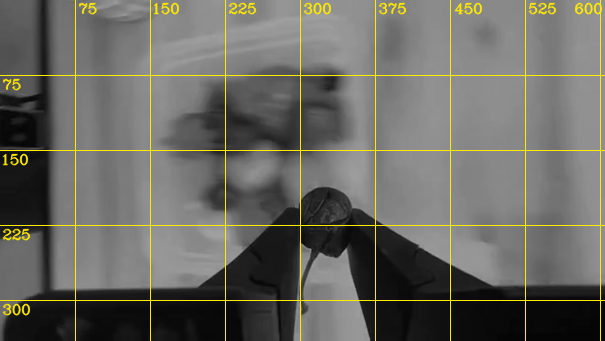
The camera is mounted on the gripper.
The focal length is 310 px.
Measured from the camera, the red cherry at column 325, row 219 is 4 in away.
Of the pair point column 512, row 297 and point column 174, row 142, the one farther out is point column 174, row 142.
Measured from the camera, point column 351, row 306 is 10 in away.
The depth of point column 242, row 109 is 9 in.
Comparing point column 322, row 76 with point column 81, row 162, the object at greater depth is point column 81, row 162.
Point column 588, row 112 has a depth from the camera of 8 in.
